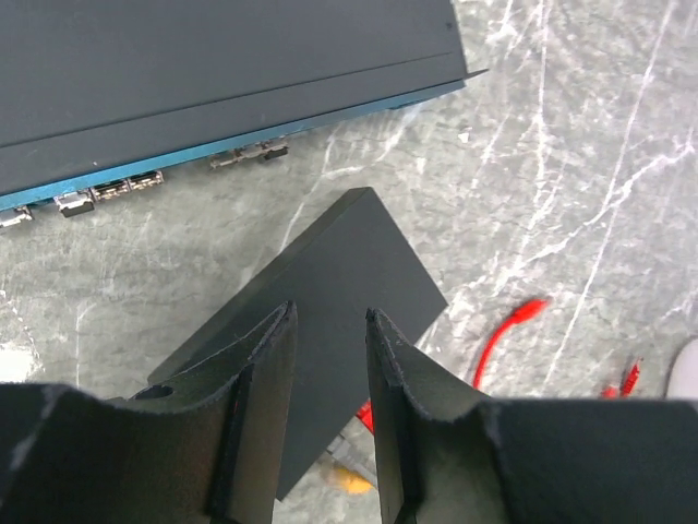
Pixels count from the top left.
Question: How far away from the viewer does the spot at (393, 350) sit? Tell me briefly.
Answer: Measured from the camera, the spot at (393, 350) is 4 inches away.

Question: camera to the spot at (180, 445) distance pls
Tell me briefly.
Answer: The distance between the lens and the spot at (180, 445) is 2 inches.

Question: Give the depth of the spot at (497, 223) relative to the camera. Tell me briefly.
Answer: The distance from the camera to the spot at (497, 223) is 13 inches.

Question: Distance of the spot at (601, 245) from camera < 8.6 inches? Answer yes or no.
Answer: No.

